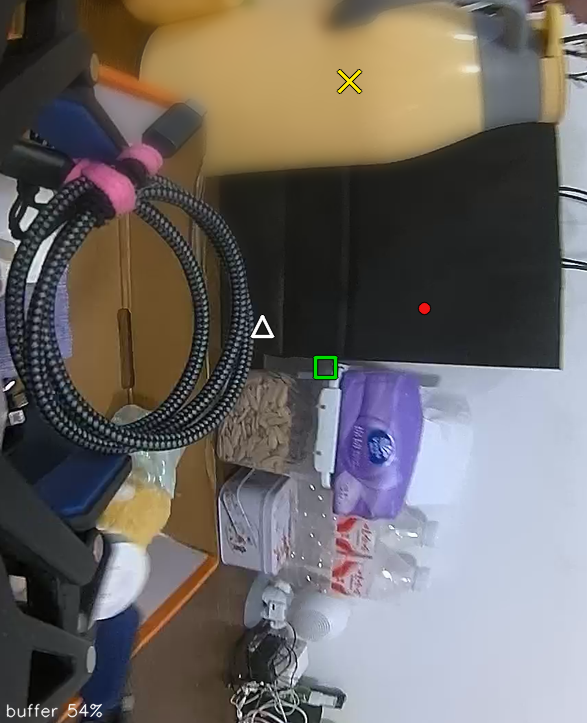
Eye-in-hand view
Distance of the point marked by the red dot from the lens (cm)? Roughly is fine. Somewhere near 44 cm.
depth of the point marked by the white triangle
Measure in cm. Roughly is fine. Approximately 49 cm.
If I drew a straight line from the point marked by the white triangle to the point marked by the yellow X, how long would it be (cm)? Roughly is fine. Estimated: 25 cm.
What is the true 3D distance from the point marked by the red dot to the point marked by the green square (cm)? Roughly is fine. They're about 11 cm apart.
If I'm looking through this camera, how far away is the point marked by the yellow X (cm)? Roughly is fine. Roughly 29 cm.
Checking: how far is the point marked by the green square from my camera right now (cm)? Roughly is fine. That's 50 cm.
